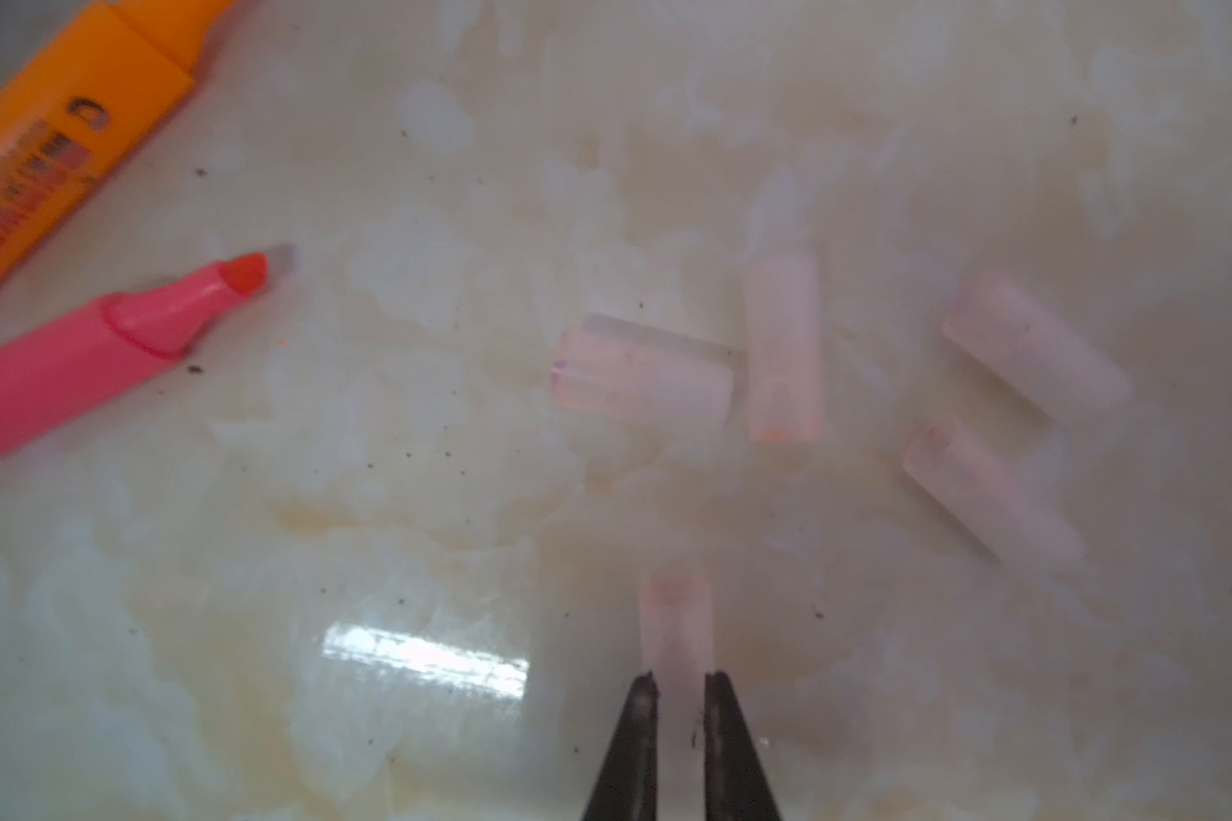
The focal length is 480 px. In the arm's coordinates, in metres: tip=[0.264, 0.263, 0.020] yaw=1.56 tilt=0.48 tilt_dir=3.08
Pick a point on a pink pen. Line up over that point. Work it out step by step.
Pink pen: pixel (135, 325)
Where the gripper would land: (669, 670)
Error right in the picture ≈ -0.101 m
Error up in the picture ≈ 0.069 m
Picture right, in the arm's axes = (cos(yaw), sin(yaw)) = (cos(1.56), sin(1.56)) = (0.011, 1.000)
Picture up, in the arm's axes = (-sin(yaw), cos(yaw)) = (-1.000, 0.011)
Move = error right × picture right + error up × picture up = -0.101 × (0.011, 1.000) + 0.069 × (-1.000, 0.011) = (-0.070, -0.100) m
Target = tip + move = (0.264, 0.263) + (-0.070, -0.100) = (0.194, 0.163) m
Length of the move = √((-0.070)² + (-0.100)²) = 0.122 m
Lined up already (within 0.02 m)? 0.122 ≥ 0.02, so no
